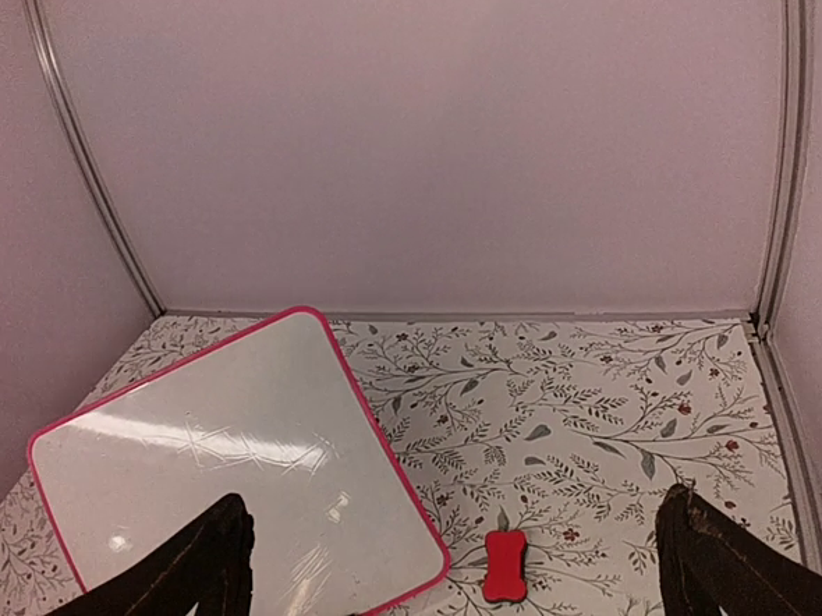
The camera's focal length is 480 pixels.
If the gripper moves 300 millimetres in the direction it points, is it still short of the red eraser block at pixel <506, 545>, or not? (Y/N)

N

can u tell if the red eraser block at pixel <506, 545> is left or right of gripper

right

